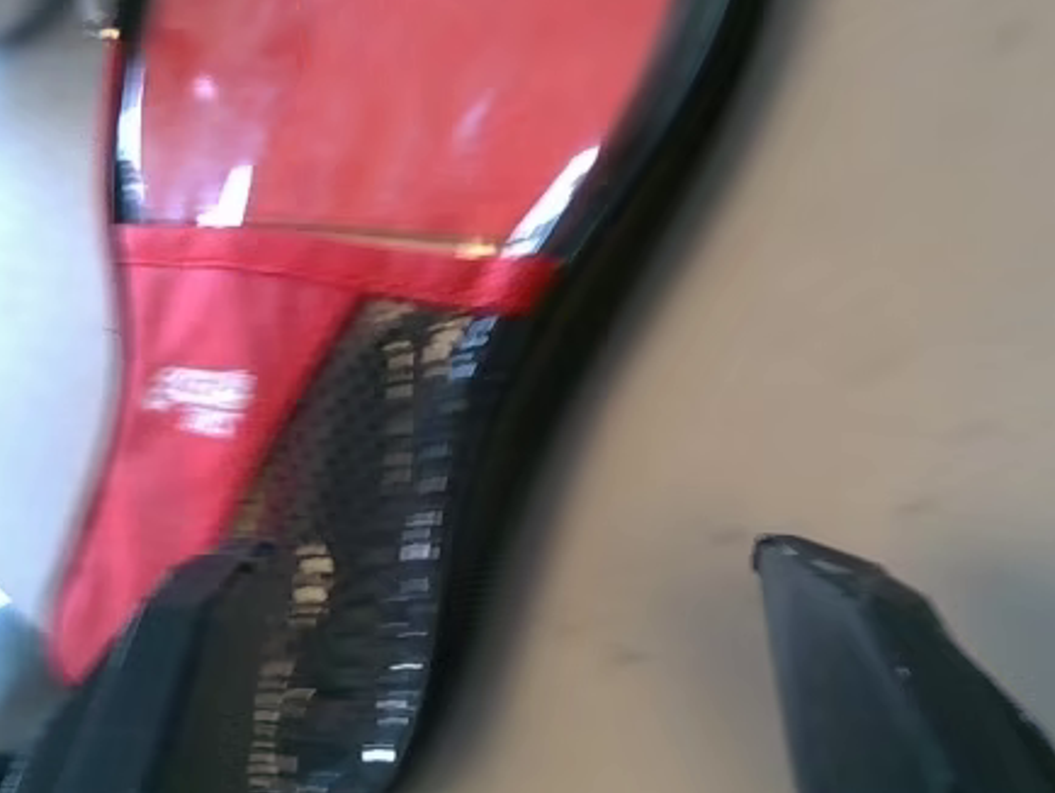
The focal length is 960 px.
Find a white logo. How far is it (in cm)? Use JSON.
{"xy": [212, 400], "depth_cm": 23.0}
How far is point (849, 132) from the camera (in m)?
0.18
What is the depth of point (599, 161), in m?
0.20
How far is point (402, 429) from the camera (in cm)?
20.2
